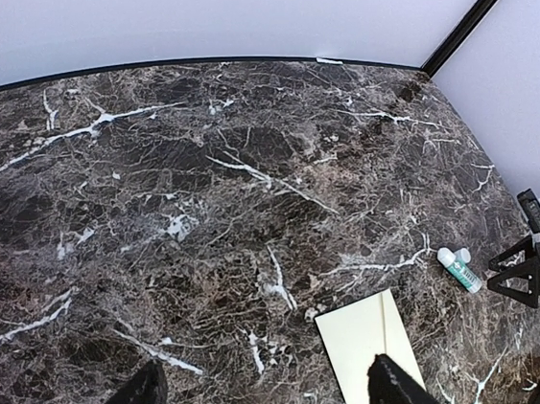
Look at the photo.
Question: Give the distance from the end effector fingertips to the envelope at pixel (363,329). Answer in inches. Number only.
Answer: 10.6

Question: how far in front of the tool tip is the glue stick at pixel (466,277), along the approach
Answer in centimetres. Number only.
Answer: 25.7

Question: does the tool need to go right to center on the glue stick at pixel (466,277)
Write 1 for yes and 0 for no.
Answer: 1

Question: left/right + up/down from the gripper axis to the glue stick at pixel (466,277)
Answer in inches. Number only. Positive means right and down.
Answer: (11.2, 6.7)

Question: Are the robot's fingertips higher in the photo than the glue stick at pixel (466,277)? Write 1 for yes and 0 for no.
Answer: 0

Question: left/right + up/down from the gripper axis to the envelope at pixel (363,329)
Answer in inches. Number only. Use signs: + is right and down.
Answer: (4.2, 6.7)

